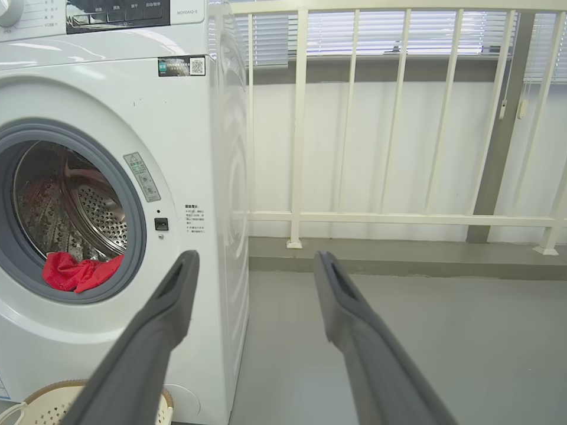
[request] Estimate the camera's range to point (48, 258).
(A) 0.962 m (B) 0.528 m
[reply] (B)
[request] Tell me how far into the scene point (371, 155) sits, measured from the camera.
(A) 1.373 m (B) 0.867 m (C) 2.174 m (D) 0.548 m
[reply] (A)
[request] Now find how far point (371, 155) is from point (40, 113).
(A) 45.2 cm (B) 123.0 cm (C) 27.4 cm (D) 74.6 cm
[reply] (B)
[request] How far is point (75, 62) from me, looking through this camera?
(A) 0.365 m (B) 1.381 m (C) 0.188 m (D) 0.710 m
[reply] (A)
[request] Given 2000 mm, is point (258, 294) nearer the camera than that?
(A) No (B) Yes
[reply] (B)
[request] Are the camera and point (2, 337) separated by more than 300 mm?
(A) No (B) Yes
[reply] (B)
